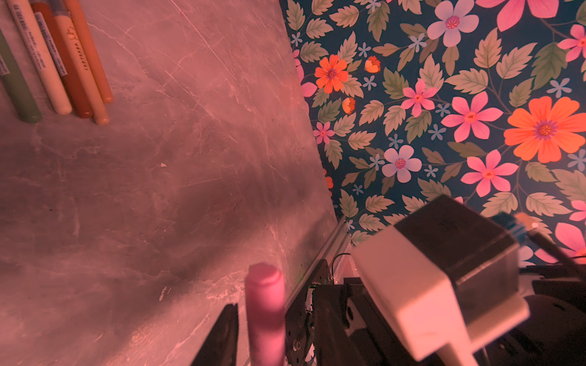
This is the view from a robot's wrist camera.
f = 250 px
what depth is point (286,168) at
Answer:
476 millimetres
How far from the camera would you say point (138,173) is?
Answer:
224 millimetres
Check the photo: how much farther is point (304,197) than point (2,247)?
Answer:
380 millimetres
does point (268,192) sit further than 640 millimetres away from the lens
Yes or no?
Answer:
no
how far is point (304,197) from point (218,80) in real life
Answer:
271 millimetres
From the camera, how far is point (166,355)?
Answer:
219 millimetres
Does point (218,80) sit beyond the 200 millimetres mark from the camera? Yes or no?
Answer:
yes
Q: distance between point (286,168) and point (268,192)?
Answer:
82 millimetres
